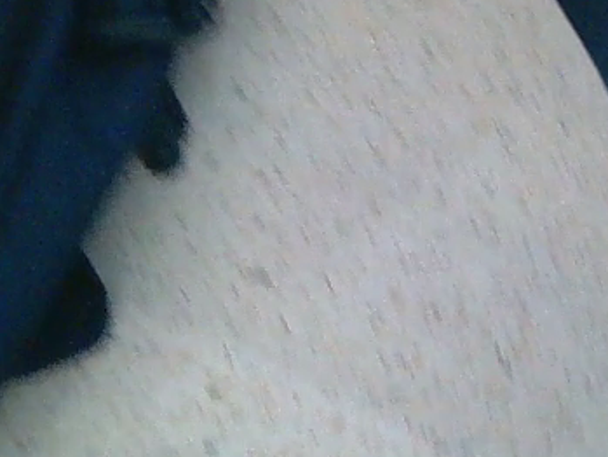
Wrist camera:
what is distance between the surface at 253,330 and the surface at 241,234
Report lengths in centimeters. 3.6 centimeters
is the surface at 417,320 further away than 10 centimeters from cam Yes
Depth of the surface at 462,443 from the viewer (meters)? 0.242 meters
